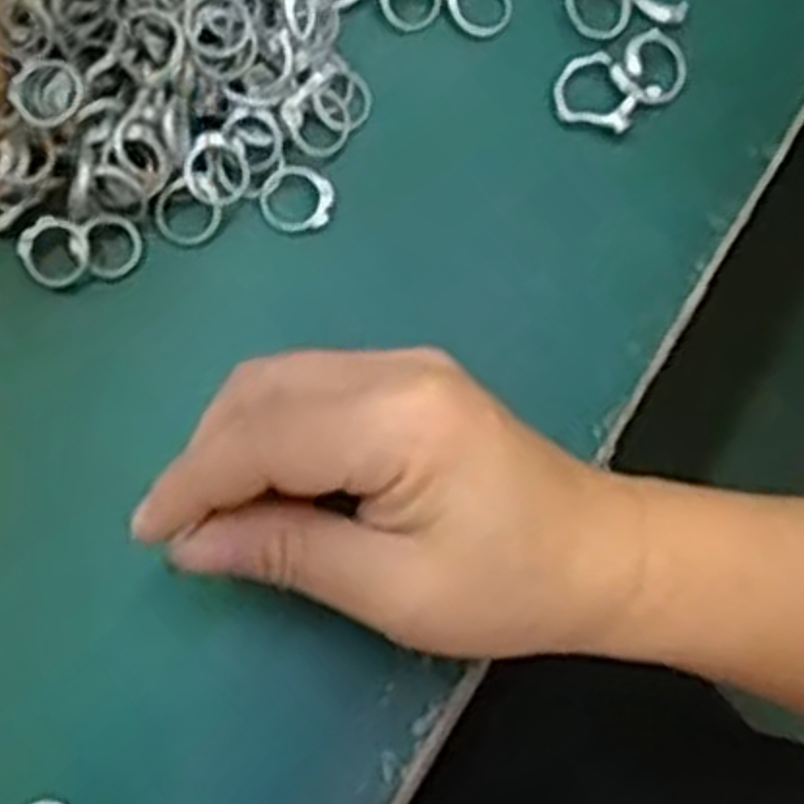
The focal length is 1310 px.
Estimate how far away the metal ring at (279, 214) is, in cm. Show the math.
Edge pixels: (256, 198), (335, 198)
True size ≈ 2.4 cm
Size in the image = 335 - 256 = 79 px
Depth = focal length · true size / size in the image = 1310 · 2.4 / 79 = 39.8 cm
